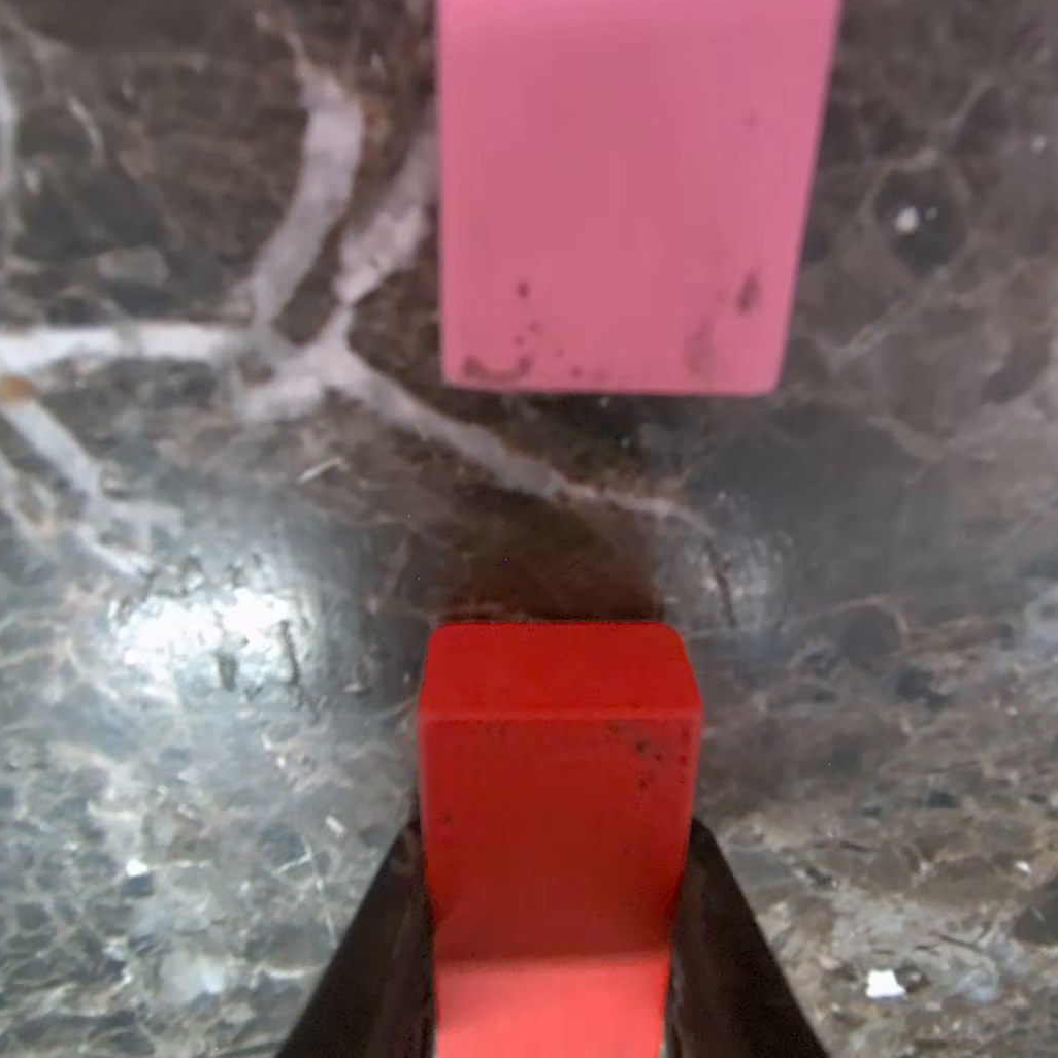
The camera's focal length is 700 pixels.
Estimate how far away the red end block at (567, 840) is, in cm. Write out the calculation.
Actual size ≈ 2.9 cm
Opposite edges: (423, 840), (686, 840)
Size in the image = 686 − 423 = 263 px
Distance from the camera = focal length × actual size ÷ size in the image = 700 × 2.9 ÷ 263 = 7.7 cm
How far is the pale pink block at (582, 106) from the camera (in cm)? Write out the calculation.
Actual size ≈ 2.8 cm
Opposite edges: (440, 106), (822, 106)
Size in the image = 822 − 440 = 382 px
Distance from the camera = focal length × actual size ÷ size in the image = 700 × 2.8 ÷ 382 = 5.1 cm
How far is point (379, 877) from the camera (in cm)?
8.1
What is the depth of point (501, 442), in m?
0.08
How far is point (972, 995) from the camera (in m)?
0.12
